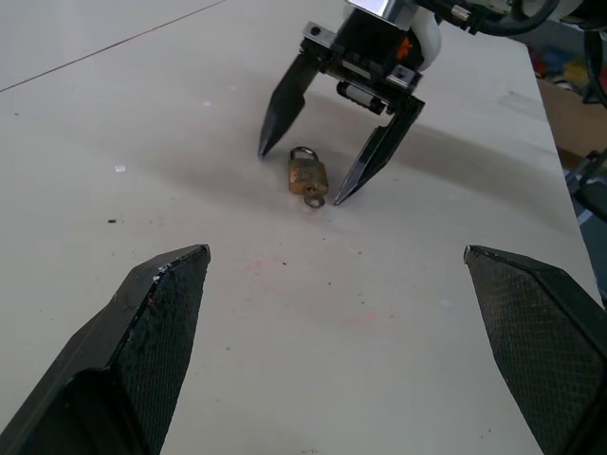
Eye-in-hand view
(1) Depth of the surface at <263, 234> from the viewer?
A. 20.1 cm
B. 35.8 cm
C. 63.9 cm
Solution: A
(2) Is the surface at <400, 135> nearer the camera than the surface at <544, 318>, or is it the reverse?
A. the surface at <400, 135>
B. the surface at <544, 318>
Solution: B
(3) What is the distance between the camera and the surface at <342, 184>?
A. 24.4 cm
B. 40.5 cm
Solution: A
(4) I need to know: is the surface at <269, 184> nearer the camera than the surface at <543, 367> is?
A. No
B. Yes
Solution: A
